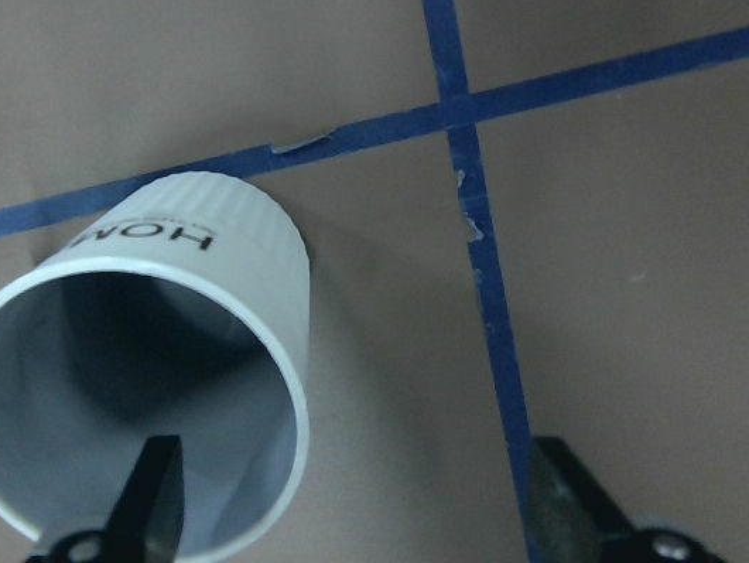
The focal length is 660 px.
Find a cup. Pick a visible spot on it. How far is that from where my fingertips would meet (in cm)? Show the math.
Where the fingertips would meet: at (351, 461), depth ≈ 16.0 cm
Cup: at (163, 326), depth ≈ 24.7 cm
Ahead = object depth - fingertip depth = 24.7 - 16.0 = 8.7 cm
Right of the fingertips ≈ -6.4 cm
Down from the fingertips ≈ -2.0 cm
Straight-line distance = sqrt(ahead^2 + right^2 + down^2) = sqrt(8.7^2 + (-6.4)^2 + (-2.0)^2) = 11.0 cm
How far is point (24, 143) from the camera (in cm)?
23.0
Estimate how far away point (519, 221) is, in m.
0.229
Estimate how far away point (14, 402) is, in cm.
17.3
